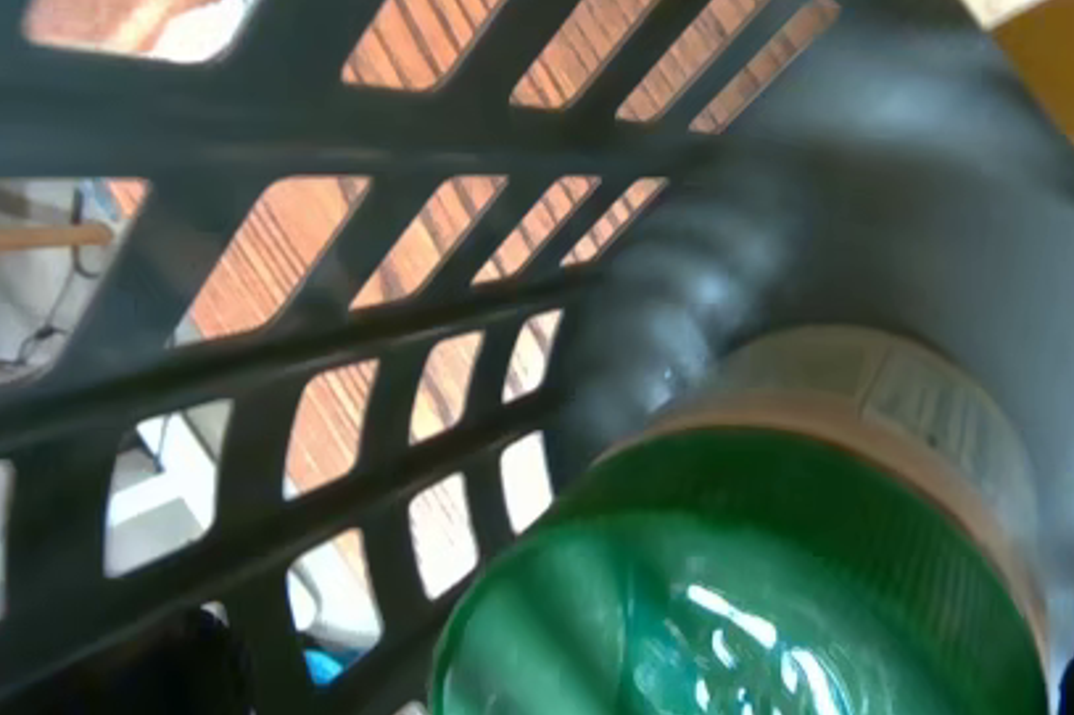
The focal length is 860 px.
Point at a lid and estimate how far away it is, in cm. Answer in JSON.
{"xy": [734, 658], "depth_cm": 8.4}
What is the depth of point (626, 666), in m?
0.088
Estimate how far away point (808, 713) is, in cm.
8.1
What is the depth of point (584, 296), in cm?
15.2
